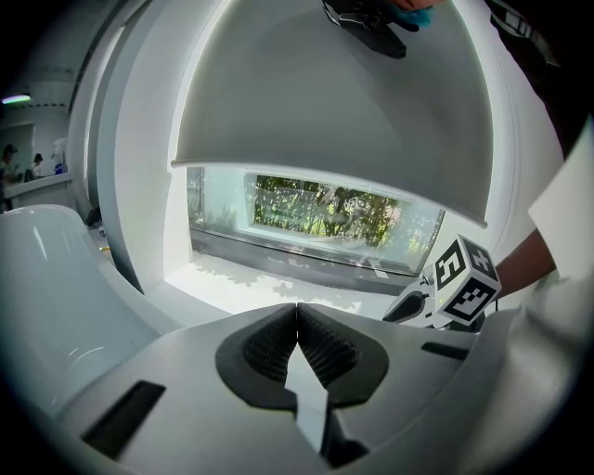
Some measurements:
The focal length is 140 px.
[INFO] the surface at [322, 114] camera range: 19.7 cm
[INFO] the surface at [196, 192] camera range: 59.4 cm
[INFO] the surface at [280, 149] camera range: 23.0 cm
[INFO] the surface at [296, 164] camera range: 23.4 cm
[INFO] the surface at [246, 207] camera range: 59.9 cm
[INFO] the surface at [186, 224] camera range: 37.1 cm
